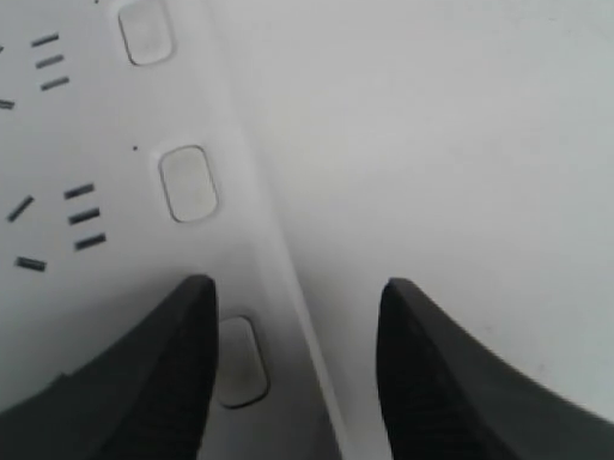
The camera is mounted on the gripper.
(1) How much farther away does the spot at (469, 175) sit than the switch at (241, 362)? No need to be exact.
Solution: approx. 21 millimetres
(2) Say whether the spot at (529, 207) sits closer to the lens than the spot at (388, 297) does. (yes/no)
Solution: no
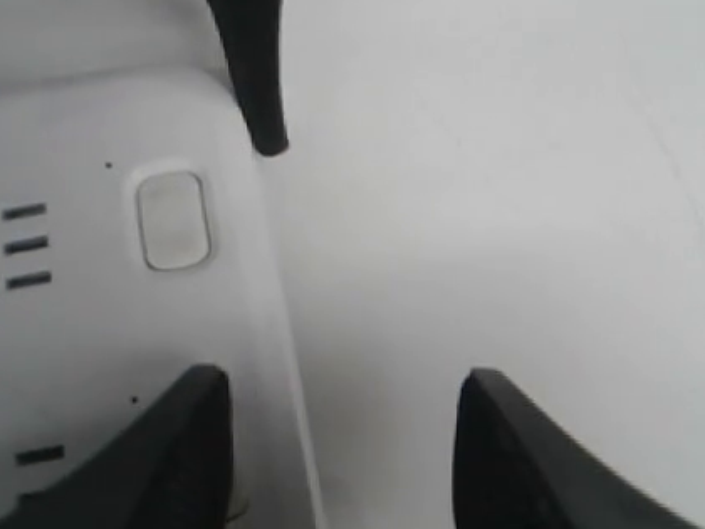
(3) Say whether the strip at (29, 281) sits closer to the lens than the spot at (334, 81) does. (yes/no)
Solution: yes
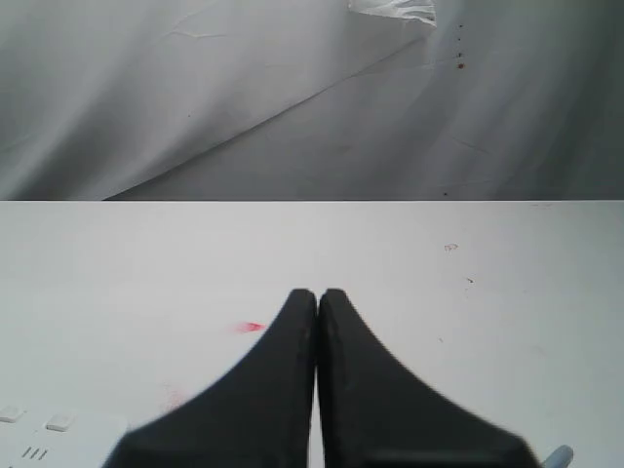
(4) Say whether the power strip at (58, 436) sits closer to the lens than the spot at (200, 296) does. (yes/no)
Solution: yes
